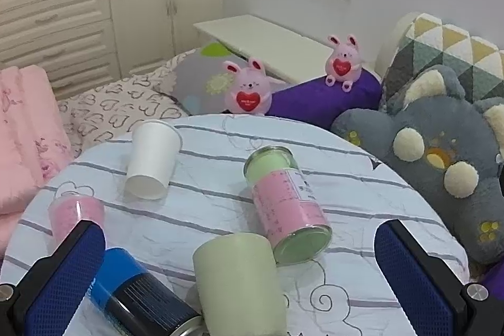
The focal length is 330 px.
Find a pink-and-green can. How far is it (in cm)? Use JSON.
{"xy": [287, 204], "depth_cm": 32.5}
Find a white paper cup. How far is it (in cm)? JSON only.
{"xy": [152, 159], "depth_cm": 39.5}
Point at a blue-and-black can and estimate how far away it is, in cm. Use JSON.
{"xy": [139, 302], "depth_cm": 23.4}
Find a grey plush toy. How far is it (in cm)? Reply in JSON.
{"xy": [446, 151], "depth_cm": 71.9}
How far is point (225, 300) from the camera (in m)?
0.24
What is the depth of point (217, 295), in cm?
24.5
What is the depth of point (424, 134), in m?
0.77
